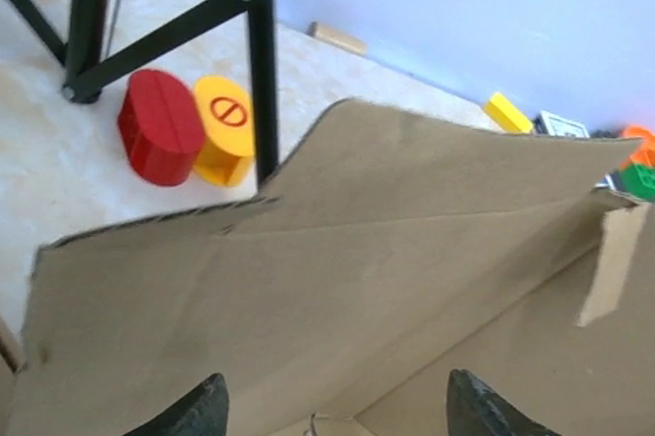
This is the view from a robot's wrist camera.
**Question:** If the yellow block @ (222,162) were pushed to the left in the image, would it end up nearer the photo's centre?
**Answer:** no

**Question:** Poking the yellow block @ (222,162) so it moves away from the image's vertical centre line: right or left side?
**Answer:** right

